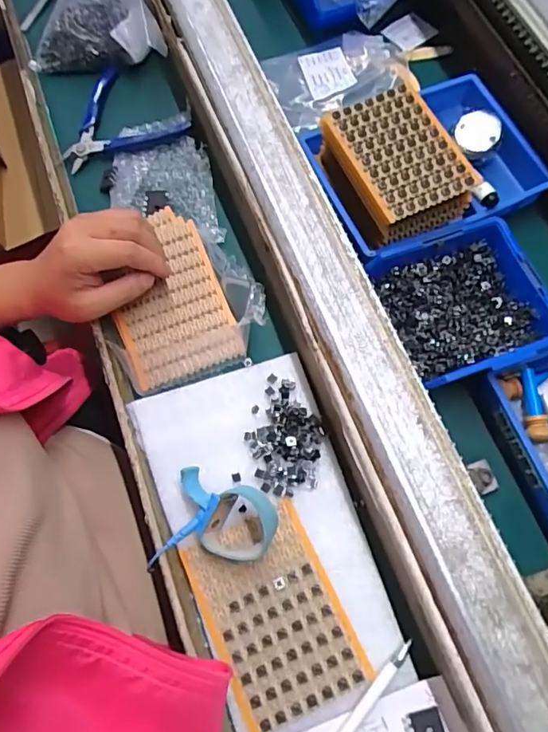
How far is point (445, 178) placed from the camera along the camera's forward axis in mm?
439

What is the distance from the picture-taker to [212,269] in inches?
16.64

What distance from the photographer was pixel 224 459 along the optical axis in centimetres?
37.8

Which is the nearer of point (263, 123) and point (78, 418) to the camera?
point (263, 123)

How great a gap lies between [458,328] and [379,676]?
10.43 inches

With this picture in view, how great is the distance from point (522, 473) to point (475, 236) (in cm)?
20.4

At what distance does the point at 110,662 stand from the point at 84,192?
1.307ft

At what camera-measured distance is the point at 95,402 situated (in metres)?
0.54

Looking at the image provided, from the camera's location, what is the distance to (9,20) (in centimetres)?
54.3

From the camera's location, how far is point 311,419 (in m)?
0.38

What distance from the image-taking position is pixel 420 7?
598 millimetres

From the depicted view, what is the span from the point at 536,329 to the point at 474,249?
8.7 cm

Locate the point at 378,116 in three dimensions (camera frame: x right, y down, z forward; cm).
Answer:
(9.3, -22.3, 46.6)

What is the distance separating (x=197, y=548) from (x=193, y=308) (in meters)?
0.18

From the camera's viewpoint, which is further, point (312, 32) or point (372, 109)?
point (312, 32)

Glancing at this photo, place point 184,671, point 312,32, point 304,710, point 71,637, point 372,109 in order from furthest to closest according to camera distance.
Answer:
1. point 312,32
2. point 372,109
3. point 304,710
4. point 184,671
5. point 71,637

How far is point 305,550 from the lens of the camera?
357 millimetres

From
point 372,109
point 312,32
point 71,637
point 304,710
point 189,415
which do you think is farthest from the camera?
point 312,32

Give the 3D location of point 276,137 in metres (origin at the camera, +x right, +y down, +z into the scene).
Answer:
(0.002, -0.182, 0.410)

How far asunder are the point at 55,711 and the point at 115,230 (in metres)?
0.29

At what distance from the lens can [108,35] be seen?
0.50 meters

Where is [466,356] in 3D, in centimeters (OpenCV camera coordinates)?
(15.1, -0.7, 41.8)

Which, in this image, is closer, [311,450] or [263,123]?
[311,450]
